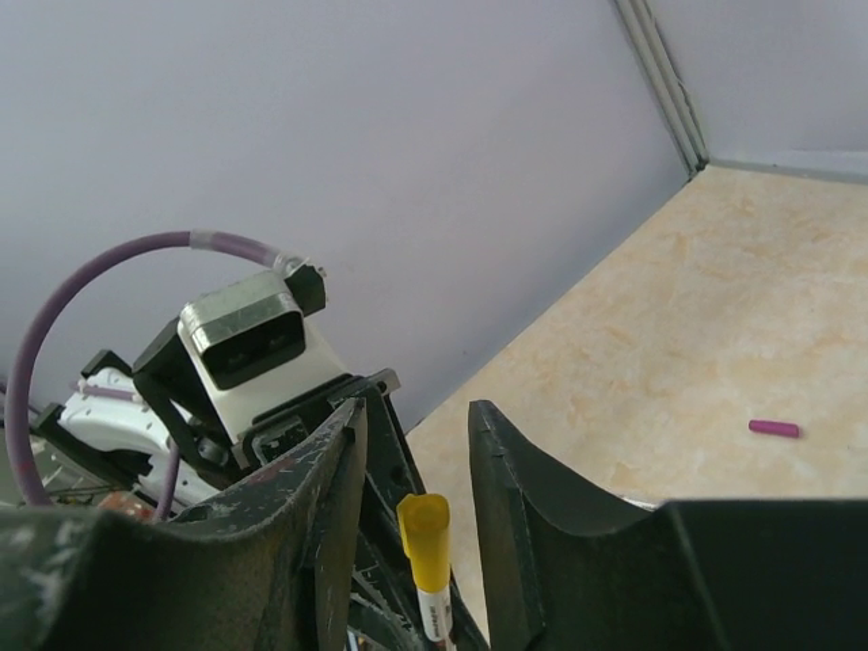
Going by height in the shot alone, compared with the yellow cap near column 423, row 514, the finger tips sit higher.
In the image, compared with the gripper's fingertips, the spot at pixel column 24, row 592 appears lower.
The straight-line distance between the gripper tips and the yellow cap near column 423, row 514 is 3.0 centimetres.
